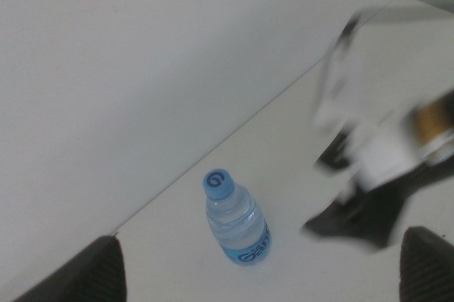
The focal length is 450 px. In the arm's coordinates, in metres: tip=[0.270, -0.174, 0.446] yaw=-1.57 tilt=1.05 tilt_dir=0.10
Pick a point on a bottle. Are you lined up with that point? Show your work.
Bottle: pixel (238, 218)
Spot straight below the gripper: below the picture
Gap right in the picture ≈ -0.074 m
Gap up in the picture ≈ 0.212 m
Picture right, in the arm's axes = (cos(yaw), sin(yaw)) = (cos(-1.57), sin(-1.57)) = (0.001, -1.000)
Picture up, in the arm's axes = (-sin(yaw), cos(yaw)) = (1.000, 0.001)
Move = gap right · picture right + gap up · picture up = -0.074 · (0.001, -1.000) + 0.212 · (1.000, 0.001) = (0.212, 0.074) m
Target = tip + move = (0.270, -0.174) + (0.212, 0.074) = (0.482, -0.100) m
Distance to move = √(0.212² + 0.074²) = 0.225 m
Lined up (within 0.02 m)? 0.225 ≥ 0.02, so no
